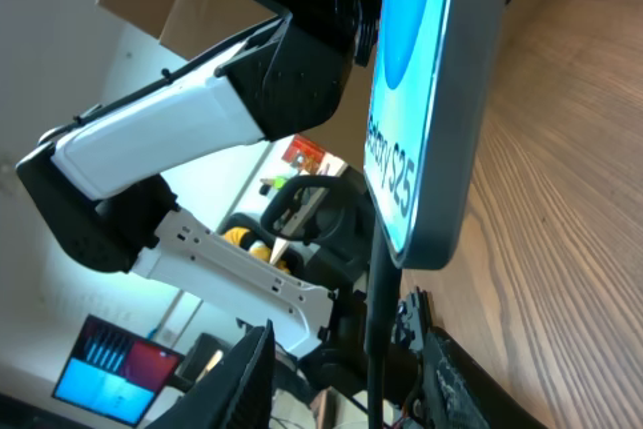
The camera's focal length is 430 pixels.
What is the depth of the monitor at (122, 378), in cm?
142.2
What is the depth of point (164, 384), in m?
1.47
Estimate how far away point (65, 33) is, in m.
2.28
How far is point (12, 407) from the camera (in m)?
3.22
